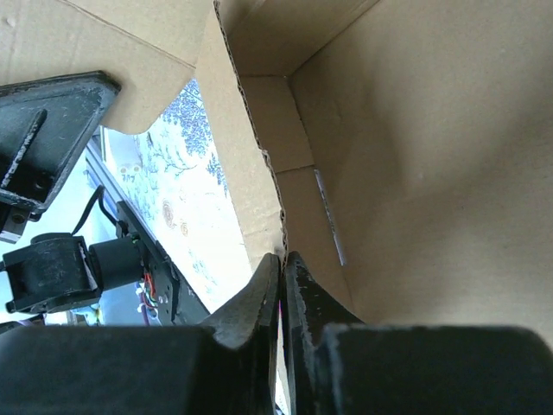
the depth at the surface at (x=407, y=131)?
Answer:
That's 17.2 centimeters.
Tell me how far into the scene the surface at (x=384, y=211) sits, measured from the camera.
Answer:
The depth is 19.1 centimeters.
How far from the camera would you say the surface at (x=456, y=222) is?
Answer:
16.2 centimeters or so.
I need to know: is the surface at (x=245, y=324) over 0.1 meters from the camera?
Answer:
no
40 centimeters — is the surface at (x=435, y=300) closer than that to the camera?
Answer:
yes
